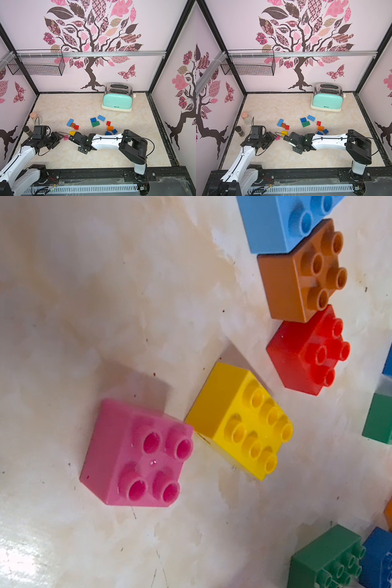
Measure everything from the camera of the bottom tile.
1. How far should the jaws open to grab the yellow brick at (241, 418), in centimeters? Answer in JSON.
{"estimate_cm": 3.0}
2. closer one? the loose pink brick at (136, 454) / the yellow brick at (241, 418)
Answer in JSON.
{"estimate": "loose pink brick"}
